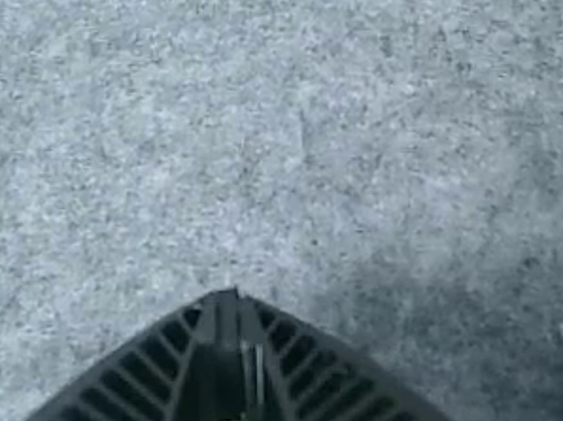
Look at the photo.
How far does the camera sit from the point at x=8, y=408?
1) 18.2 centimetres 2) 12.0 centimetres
1

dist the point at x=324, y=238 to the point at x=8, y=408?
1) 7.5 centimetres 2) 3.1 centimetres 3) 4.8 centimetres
1

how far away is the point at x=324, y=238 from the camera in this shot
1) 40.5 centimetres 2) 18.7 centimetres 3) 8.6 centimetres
2

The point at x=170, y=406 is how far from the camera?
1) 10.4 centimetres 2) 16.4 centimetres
1

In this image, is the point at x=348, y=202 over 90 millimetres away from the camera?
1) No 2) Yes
2

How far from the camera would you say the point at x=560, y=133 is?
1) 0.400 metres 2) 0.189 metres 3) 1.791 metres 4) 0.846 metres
2

